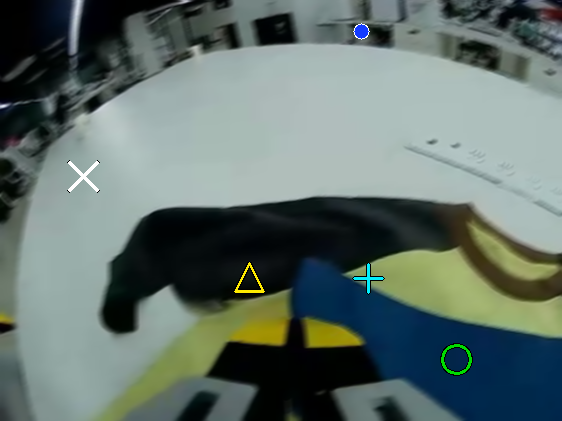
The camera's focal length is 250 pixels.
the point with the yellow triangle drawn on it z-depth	18.3cm
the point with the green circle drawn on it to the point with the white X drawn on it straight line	65.9cm
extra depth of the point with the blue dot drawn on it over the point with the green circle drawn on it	213.2cm
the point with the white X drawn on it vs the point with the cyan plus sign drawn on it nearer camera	the point with the cyan plus sign drawn on it
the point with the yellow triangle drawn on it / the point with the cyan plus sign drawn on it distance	8.6cm
